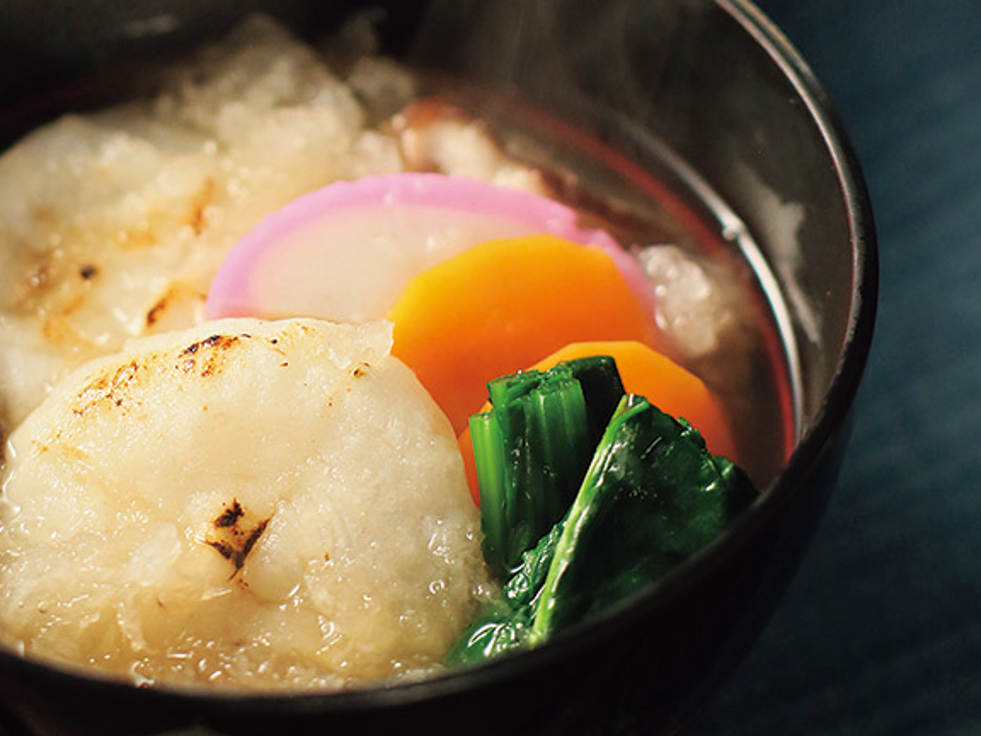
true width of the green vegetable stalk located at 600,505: 0.023 m
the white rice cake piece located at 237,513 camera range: 0.206 m
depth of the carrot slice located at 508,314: 0.228 m
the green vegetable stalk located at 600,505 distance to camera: 0.199 m
